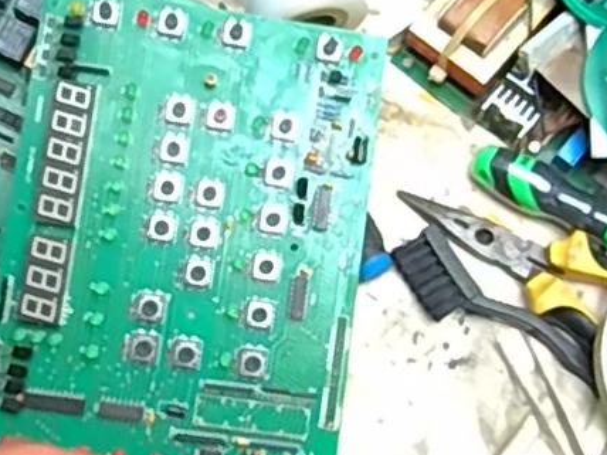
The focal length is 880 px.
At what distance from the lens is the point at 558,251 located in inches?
16.71

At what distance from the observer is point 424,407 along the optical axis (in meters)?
0.418

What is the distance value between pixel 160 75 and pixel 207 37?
28mm

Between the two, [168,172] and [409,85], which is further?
[409,85]

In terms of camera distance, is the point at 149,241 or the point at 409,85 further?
the point at 409,85

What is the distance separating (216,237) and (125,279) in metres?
0.045

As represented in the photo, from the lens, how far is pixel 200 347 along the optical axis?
0.392 meters

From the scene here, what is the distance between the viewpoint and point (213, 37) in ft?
1.325

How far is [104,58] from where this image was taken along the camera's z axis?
15.59 inches

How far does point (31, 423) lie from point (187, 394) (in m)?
0.069

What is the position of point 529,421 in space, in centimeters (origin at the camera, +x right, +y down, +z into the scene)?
(10.2, 8.8, 40.9)

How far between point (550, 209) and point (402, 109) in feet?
0.289

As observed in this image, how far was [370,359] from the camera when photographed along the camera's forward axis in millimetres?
425

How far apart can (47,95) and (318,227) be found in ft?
0.445

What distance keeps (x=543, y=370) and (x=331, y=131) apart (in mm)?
148

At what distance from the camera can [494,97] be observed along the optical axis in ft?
1.440

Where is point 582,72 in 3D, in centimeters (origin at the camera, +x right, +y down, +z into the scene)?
(13.0, -7.3, 42.3)

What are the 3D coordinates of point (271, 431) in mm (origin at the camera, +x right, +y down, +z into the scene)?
(-15, 91, 395)

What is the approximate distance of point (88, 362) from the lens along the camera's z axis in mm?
386

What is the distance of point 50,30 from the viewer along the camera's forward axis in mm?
393
